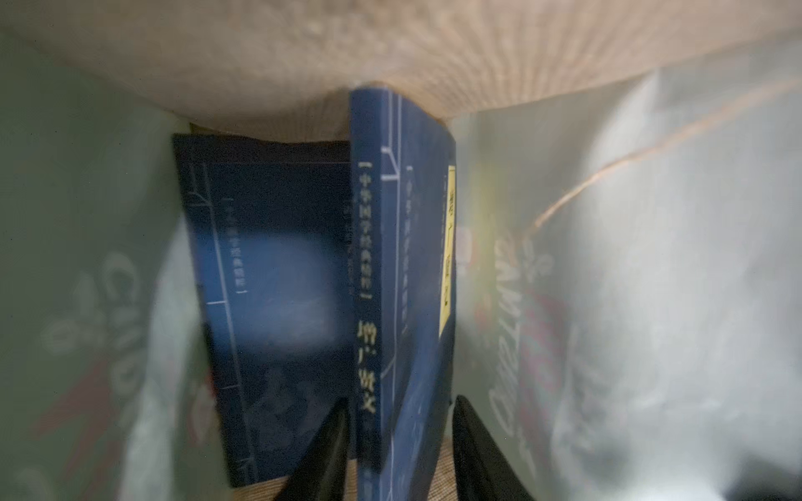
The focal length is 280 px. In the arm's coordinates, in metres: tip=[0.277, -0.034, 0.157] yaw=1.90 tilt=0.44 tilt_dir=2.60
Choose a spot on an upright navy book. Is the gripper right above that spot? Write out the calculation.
Upright navy book: pixel (403, 260)
Going straight down, the gripper lands at: (400, 408)
Offset right in the image ≈ -0.002 m
Offset up in the image ≈ 0.050 m
Image right, in the arm's axes = (cos(yaw), sin(yaw)) = (cos(1.90), sin(1.90)) = (-0.323, 0.946)
Image up, in the arm's axes = (-sin(yaw), cos(yaw)) = (-0.946, -0.323)
Move = offset right · image right + offset up · image up = -0.002 · (-0.323, 0.946) + 0.050 · (-0.946, -0.323) = (-0.047, -0.018) m
Target = tip + move = (0.277, -0.034) + (-0.047, -0.018) = (0.230, -0.052) m
Length of the move = √((-0.047)² + (-0.018)²) = 0.050 m
Lined up (within 0.02 m)? 0.050 ≥ 0.02, so no
